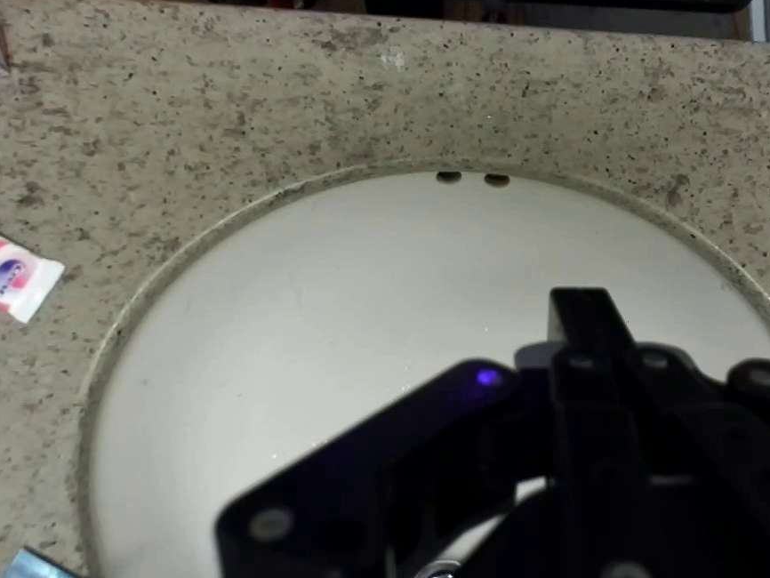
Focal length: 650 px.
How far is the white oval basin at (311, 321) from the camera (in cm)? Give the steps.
Physical size ≈ 37.4 cm
Edge pixels: (80, 442), (689, 227)
Size in pixels = √((689 − 80)² + (442 − 227)²) = 646 px
Distance = focal length × physical size / size in pixels = 650 × 37.4 / 646 = 37.6 cm
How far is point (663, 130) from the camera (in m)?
0.409
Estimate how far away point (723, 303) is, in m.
0.397
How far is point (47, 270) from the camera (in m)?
0.371
